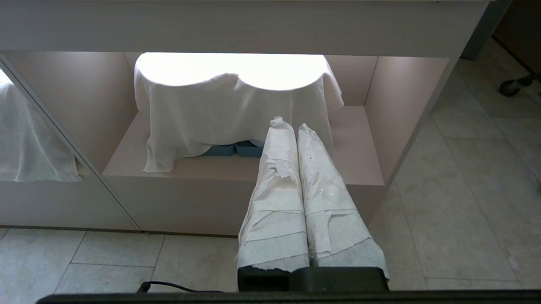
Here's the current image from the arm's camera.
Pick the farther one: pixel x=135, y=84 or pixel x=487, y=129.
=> Pixel x=487, y=129, it's more distant.
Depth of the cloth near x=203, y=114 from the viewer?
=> 718 millimeters.
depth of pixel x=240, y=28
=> It's roughly 440 millimeters from the lens.
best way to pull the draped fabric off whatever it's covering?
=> pinch an edge, lift slowly
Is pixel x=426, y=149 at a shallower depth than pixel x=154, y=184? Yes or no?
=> no
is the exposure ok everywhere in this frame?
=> No, the top of the draped cloth is blown out to white.
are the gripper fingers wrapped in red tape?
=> no, the wrapping is white
